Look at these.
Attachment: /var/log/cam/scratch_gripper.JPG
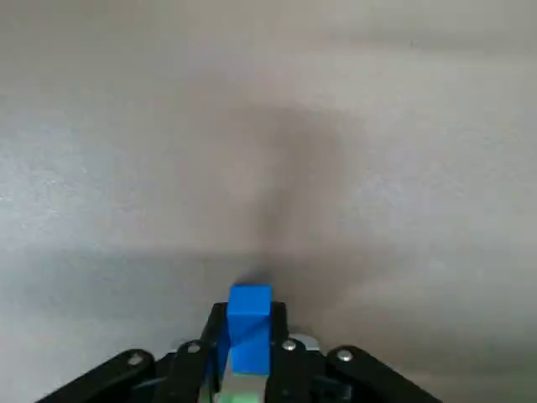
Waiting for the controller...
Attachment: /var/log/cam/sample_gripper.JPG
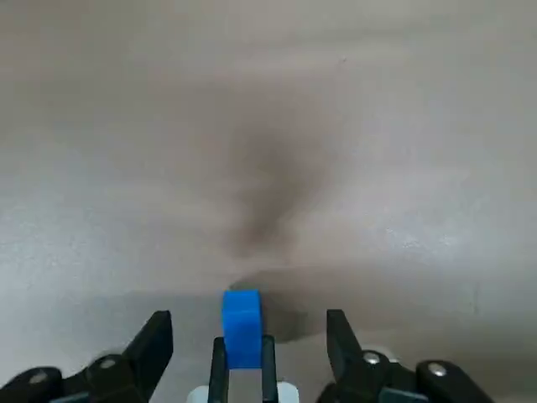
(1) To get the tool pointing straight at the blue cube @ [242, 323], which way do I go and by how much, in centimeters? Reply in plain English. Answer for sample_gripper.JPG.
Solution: Needs 0.4 cm to the left and 0.1 cm down to point at the blue cube @ [242, 323].
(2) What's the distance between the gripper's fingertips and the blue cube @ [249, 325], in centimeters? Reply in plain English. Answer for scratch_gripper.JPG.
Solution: 1.7 cm.
